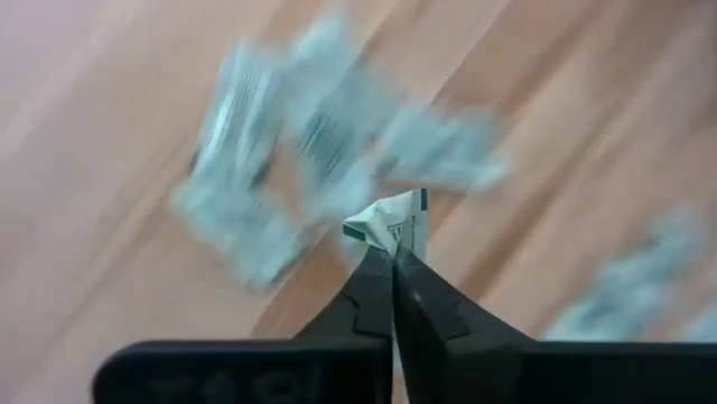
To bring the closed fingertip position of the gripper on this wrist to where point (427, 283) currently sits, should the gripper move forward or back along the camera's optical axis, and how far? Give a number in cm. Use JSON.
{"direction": "back", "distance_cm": 2.7}

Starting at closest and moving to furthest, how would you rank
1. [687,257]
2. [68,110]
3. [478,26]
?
[68,110] < [478,26] < [687,257]

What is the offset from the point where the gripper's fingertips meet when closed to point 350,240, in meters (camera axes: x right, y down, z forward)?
(-0.016, -0.001, 0.071)

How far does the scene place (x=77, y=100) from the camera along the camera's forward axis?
16.2 cm

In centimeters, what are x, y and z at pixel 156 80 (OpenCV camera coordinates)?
(-9.5, -5.8, 16.7)

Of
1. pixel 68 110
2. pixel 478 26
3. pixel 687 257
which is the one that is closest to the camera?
pixel 68 110

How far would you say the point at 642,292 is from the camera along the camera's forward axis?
0.673 feet

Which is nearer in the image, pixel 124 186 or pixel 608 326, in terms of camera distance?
pixel 124 186

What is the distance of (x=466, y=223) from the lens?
0.19 meters

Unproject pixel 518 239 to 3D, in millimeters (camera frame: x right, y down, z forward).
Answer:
(85, 19, 196)

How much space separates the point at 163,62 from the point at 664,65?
273 mm

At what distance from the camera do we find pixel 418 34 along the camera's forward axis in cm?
18.6

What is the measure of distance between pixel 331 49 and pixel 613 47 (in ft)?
0.53

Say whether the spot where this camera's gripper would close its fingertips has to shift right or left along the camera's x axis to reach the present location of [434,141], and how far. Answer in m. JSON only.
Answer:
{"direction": "right", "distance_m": 0.027}

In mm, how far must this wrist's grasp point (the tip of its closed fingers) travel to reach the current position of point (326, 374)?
75

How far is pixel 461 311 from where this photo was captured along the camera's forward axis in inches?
2.71

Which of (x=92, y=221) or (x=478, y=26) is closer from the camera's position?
(x=92, y=221)

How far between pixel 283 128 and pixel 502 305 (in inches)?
5.78

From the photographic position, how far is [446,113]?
0.19 meters

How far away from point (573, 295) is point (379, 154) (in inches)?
5.28

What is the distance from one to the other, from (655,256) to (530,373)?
0.759 ft

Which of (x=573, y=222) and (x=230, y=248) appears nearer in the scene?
(x=230, y=248)

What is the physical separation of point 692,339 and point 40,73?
36.9cm

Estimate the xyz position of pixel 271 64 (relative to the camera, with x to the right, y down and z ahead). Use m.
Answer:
(-0.043, -0.067, 0.173)

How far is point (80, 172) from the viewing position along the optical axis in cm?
16.2

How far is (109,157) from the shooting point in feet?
0.54

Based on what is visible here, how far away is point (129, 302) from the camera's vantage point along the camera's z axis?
166mm
